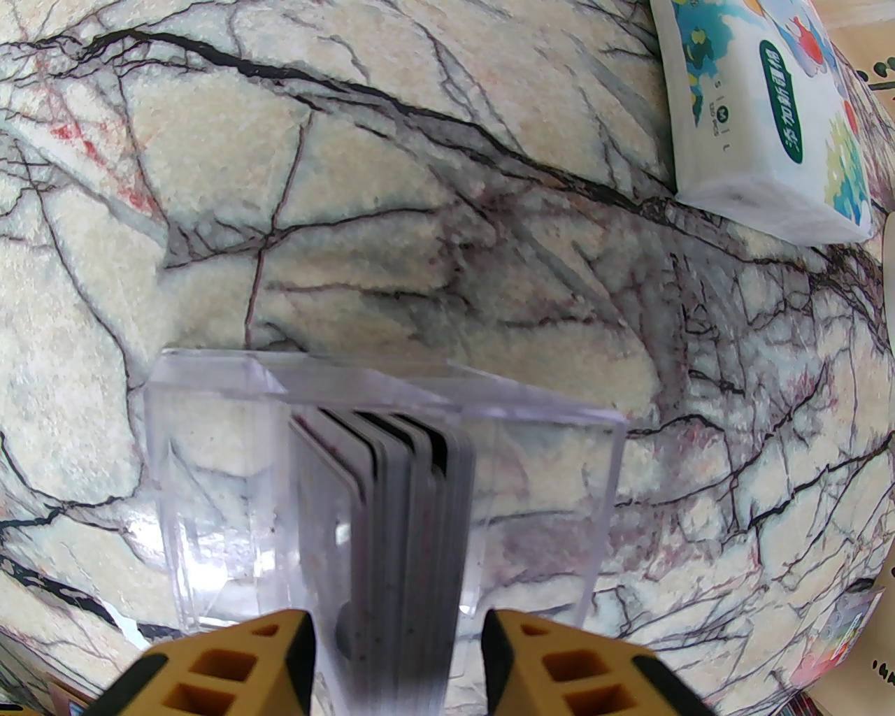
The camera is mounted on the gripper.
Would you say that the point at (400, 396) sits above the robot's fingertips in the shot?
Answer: Yes.
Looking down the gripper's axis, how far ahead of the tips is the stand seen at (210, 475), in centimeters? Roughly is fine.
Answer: About 5 centimeters.
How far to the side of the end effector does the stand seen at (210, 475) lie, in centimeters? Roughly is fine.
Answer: Left by 7 centimeters.
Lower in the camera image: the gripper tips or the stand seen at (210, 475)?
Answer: The gripper tips.
